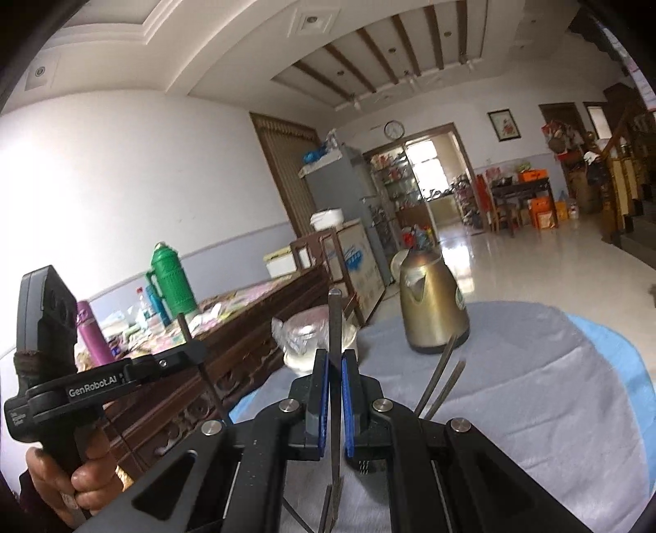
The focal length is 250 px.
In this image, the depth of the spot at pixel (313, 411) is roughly 0.077 m.
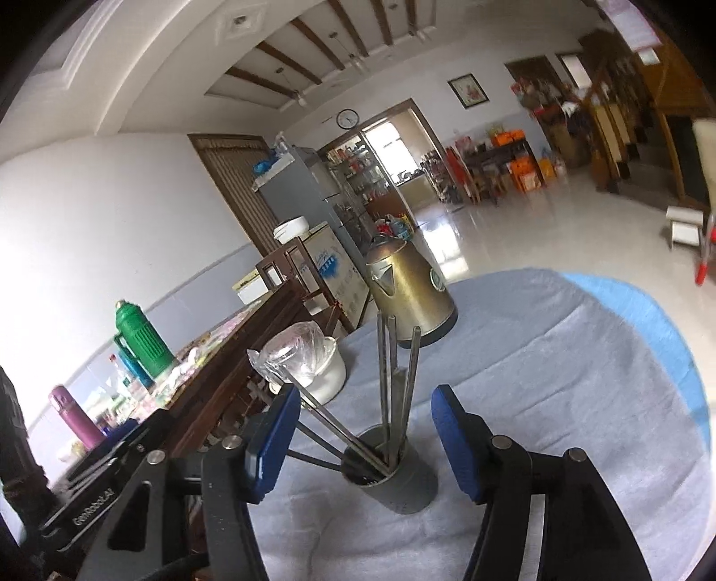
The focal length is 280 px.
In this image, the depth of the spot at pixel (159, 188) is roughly 1.565 m.
